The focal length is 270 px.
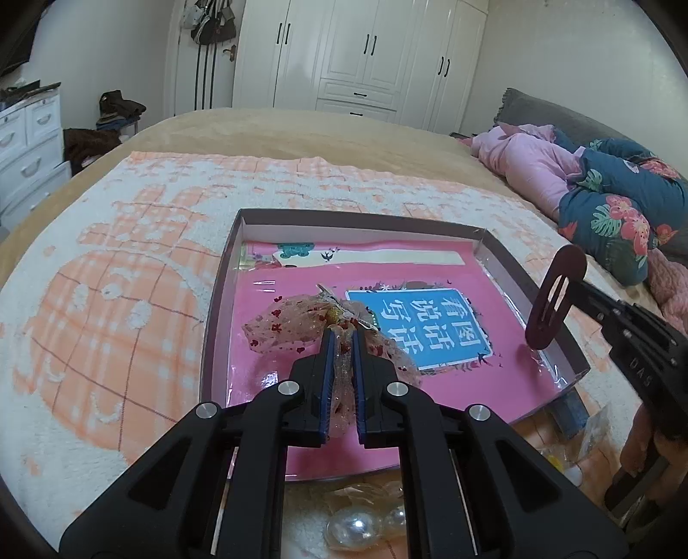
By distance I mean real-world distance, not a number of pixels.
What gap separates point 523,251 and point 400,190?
23.4 centimetres

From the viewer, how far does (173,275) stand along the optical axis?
201 millimetres

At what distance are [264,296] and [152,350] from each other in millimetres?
101

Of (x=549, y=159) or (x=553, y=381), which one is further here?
(x=549, y=159)

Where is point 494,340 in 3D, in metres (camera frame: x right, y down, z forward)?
(0.142, 0.062, 0.215)

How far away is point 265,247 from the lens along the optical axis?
256 millimetres

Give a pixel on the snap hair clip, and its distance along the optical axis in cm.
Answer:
(555, 301), 16.7 cm

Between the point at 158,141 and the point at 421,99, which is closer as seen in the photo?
the point at 158,141

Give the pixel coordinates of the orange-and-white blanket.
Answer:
[107,301]

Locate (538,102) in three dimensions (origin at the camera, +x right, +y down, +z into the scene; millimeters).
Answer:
(1440, -1266, 1238)

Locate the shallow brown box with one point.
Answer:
[215,309]

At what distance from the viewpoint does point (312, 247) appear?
268 millimetres

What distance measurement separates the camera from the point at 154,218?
0.260 m

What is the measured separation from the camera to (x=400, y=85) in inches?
81.04

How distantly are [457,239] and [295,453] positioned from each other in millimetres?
291

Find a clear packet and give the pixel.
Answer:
(595, 434)

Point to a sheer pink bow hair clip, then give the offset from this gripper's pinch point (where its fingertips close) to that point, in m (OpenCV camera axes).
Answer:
(296, 326), offset (-0.026, -0.006, 0.011)

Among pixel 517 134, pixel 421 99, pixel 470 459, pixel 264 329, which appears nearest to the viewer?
pixel 470 459

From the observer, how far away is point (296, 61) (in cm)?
178.3

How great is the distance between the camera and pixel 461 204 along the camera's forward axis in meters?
0.462

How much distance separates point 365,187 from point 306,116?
0.914m

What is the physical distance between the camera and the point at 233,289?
7.80 inches
